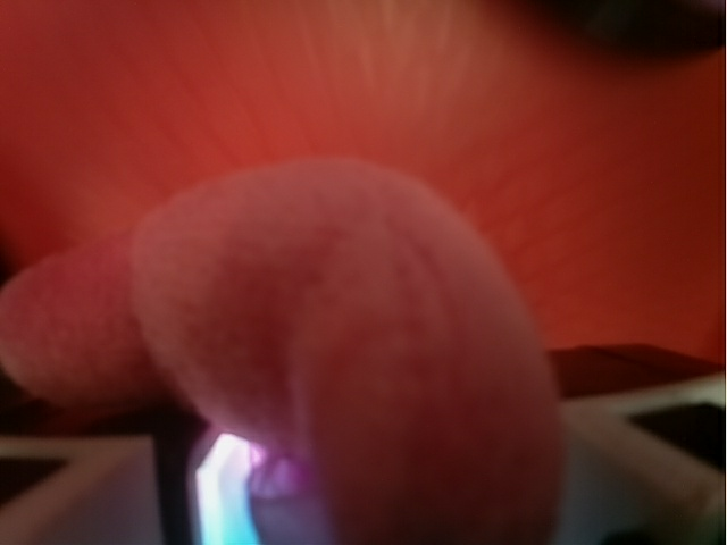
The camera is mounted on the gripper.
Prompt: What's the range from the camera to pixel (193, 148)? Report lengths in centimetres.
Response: 7.7 centimetres

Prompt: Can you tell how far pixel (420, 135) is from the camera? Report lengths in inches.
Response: 3.1 inches

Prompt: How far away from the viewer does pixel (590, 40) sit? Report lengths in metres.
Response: 0.071 metres

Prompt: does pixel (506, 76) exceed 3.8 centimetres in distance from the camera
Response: Yes

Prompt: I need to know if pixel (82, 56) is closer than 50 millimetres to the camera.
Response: No

